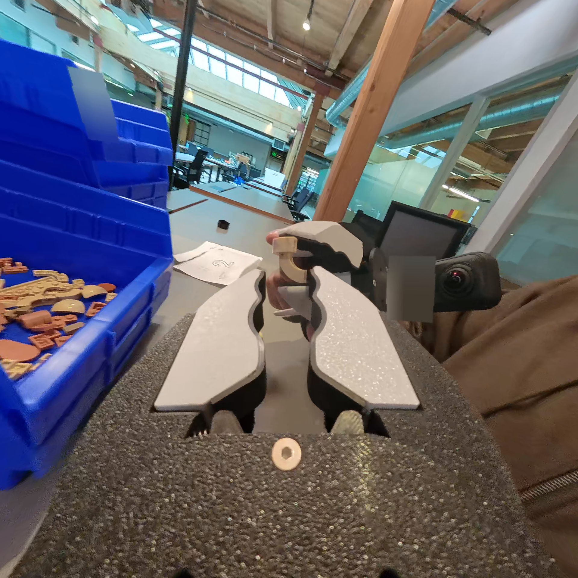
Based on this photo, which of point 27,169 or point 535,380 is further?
point 535,380

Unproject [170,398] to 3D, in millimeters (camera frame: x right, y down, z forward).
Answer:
(-31, 29, 64)

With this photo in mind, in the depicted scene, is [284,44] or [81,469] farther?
[284,44]

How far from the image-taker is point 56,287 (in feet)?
0.77

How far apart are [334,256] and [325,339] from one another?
106mm

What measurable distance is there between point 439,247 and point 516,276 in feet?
4.92

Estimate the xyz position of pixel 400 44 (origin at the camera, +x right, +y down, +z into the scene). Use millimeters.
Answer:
(606, -1324, 1313)

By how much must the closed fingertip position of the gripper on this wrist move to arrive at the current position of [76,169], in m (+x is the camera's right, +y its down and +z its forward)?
(-0.214, -0.111, 0.101)

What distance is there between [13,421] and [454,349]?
1.531ft

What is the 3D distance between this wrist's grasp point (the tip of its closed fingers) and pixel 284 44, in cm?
658.7

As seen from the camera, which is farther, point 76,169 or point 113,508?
point 76,169

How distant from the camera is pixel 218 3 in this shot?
432.3cm

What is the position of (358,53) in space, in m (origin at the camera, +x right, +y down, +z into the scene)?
(1.231, -4.138, 4.265)

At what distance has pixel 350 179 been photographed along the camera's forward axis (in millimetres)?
1587

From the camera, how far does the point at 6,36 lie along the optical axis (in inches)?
173.82

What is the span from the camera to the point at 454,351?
378 millimetres

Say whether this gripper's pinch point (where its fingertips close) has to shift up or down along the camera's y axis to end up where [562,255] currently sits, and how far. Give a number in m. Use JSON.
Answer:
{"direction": "up", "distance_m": 0.202}

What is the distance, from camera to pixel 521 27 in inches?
84.13

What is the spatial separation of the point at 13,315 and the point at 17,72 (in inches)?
8.27

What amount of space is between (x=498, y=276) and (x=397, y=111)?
5.18 m

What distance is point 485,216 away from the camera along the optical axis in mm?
1954

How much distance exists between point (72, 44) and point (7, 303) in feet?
25.74

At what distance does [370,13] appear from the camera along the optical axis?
3.35 m

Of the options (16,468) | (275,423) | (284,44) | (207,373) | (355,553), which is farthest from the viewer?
(284,44)

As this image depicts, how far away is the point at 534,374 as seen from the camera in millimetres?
269

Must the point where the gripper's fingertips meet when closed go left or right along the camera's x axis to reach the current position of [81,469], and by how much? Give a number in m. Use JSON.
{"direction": "left", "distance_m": 0.043}

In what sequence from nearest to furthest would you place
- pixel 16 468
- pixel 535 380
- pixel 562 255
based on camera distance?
pixel 16 468
pixel 535 380
pixel 562 255
